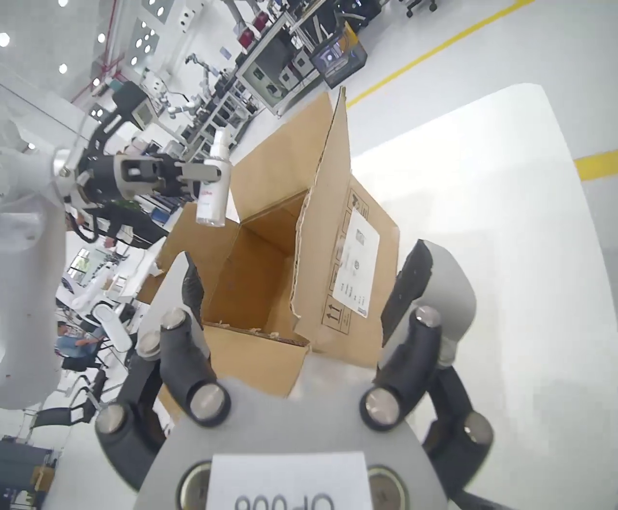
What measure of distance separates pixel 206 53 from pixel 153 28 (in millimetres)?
1285

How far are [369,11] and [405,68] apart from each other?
5.455 ft

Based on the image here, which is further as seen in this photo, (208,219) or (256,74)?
(256,74)

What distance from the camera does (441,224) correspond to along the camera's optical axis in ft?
1.18

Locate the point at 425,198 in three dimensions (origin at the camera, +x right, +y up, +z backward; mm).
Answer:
(225, 90, -403)

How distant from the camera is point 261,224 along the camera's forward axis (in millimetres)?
451

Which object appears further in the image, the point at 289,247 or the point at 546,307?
the point at 289,247

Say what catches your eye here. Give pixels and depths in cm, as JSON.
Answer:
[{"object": "worktop", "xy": [507, 218], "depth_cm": 29.1}]

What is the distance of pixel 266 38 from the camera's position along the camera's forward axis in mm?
2584

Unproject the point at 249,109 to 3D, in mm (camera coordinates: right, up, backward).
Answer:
(-918, 2608, -4237)

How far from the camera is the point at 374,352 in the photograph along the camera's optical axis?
0.994 feet

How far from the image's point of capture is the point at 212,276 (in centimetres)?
39.2

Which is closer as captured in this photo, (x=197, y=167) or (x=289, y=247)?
(x=197, y=167)

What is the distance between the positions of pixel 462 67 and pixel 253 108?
375.4cm

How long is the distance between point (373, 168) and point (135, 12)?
691.1 cm

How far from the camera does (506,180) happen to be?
12.32 inches

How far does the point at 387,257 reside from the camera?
356 mm

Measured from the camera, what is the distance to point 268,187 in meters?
0.41
